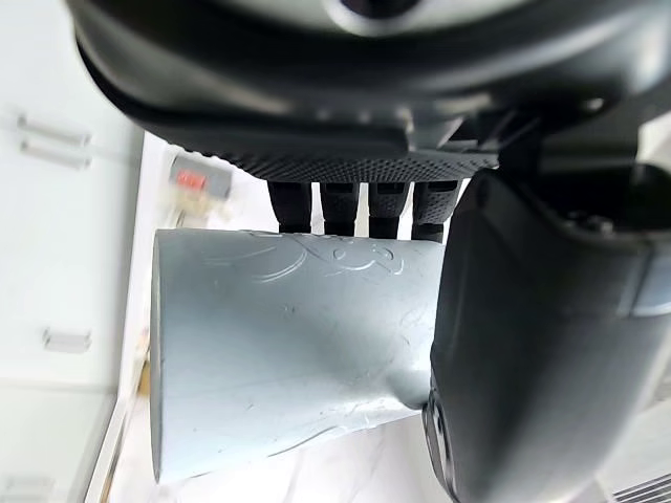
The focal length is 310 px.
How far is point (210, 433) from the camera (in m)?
0.074
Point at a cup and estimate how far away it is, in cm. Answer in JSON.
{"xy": [284, 347], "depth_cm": 8.1}
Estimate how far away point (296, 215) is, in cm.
12.7
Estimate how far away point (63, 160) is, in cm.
69.3
